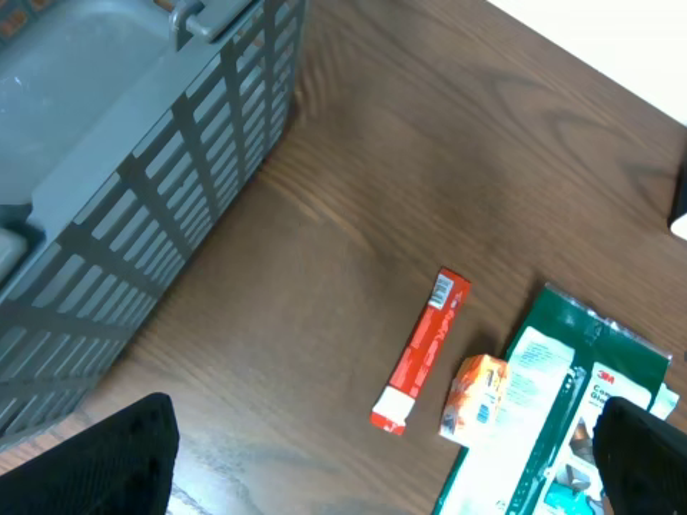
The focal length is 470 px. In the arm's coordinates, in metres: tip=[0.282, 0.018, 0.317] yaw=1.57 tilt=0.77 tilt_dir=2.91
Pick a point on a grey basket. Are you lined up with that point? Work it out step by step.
Grey basket: at (86, 186)
Where the gripper would land if it went straight down: (307, 400)
Offset right in the image: about -0.106 m
Offset up in the image: about 0.086 m
Image right, in the arm's axes = (cos(yaw), sin(yaw)) = (cos(1.57), sin(1.57)) = (0.001, 1.000)
Image up, in the arm's axes = (-sin(yaw), cos(yaw)) = (-1.000, 0.001)
Move = offset right * image right + offset up * image up = -0.106 * (0.001, 1.000) + 0.086 * (-1.000, 0.001) = (-0.086, -0.106) m
Goal = tip + move = (0.282, 0.018) + (-0.086, -0.106) = (0.196, -0.088) m
Distance to move = sqrt((-0.086)^2 + (-0.106)^2) = 0.136 m
Lined up (within 0.02 m)? 0.136 >= 0.02, so no
